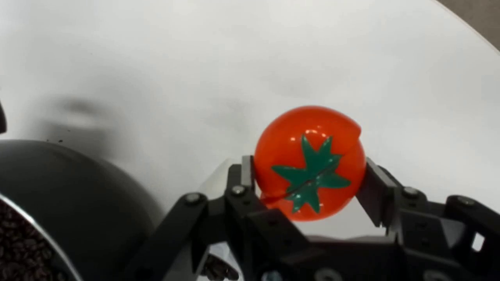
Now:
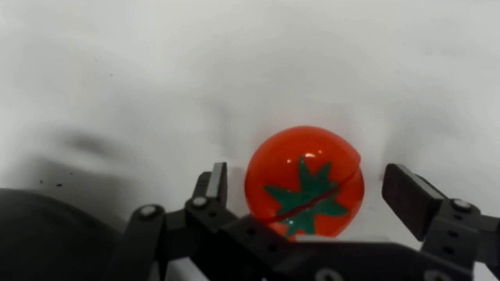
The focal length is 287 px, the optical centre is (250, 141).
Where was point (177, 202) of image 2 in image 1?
[146, 143]
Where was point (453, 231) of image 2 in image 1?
on the gripper
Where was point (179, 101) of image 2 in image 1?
[139, 66]
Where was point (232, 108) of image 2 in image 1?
[176, 67]
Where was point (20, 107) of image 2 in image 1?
[30, 85]
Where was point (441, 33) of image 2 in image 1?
out of view
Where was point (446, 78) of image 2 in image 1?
[314, 26]
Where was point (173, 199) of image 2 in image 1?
[143, 140]
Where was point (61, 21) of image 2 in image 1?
[53, 20]
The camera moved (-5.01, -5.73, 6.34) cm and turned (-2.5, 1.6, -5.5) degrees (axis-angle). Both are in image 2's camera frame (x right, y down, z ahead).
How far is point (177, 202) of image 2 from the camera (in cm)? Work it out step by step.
Match in image 1: (146, 143)
Lens distortion: small
Corrected for the turn = (146, 143) rotated by (2.5, -1.6, 5.5) degrees = (138, 120)
Shift in y = 120 - 202 = -82 px
Pixels from centre = 120 - 141 = -21 px
Depth = (focal length · move down - pixels from centre · move ahead) / shift = (287 · (-5.73) - (-21) · 6.34) / (-82) = (-1644.51 - (-133.14)) / (-82) = -1511.37 / (-82) = 18.4 cm
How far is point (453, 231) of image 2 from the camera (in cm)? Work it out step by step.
Match in image 1: it moves with the camera, so can't triangulate
Depth ≈ 9.3 cm
